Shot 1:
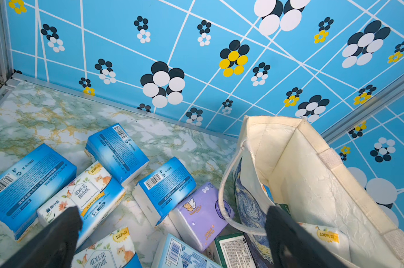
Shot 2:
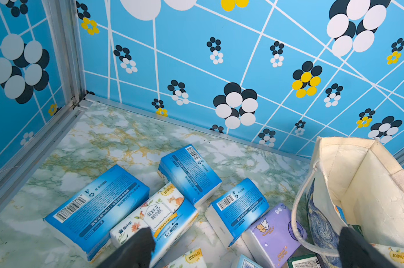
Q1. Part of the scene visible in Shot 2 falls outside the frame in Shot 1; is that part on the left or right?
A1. left

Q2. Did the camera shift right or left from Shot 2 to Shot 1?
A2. right

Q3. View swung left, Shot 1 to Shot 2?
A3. yes

